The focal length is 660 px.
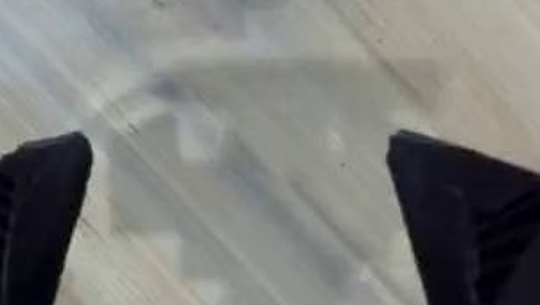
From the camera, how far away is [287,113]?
40.5cm

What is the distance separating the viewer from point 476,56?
0.410m

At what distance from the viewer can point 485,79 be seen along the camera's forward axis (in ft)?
1.356

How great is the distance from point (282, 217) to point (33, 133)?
0.162 metres

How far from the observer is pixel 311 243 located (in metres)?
0.422

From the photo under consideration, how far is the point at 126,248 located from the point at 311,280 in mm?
119

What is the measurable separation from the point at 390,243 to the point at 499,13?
159 millimetres

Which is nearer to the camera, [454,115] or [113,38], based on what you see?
[113,38]

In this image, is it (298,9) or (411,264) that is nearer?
(298,9)

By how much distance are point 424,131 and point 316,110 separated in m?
0.069

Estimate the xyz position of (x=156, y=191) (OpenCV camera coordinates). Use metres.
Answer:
(-0.070, 0.024, 0.406)

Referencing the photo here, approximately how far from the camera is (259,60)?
1.304ft

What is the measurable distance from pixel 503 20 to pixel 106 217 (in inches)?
10.77

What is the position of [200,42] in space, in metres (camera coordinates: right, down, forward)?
(-0.042, -0.067, 0.392)

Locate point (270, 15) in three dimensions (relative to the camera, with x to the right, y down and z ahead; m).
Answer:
(0.000, -0.083, 0.393)

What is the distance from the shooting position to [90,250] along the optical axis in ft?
1.342

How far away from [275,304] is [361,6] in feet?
0.640

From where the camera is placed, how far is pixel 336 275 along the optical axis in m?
0.428

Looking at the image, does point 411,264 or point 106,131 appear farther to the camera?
point 411,264

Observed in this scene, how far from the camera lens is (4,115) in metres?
0.388

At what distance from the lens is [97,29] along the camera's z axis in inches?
15.14
